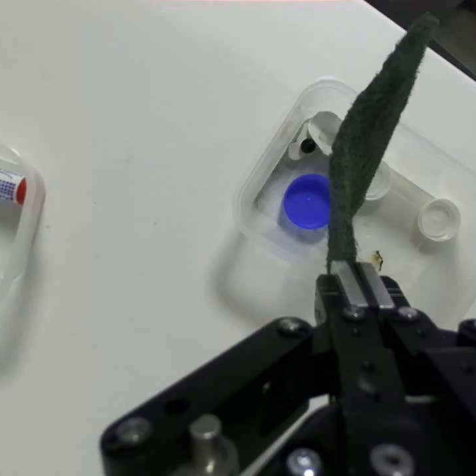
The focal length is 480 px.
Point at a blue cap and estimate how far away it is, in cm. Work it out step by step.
Pixel: (308, 190)
Opposite edges: (306, 174), (306, 229)
Span in the image = 229 - 174 = 55 px
Physical span ~ 3.8 cm
Depth = focal length * physical span / span in the image = 480 * 3.8 / 55 = 33.2 cm
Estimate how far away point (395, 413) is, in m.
0.087
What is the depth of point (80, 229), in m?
0.338
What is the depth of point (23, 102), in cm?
32.4
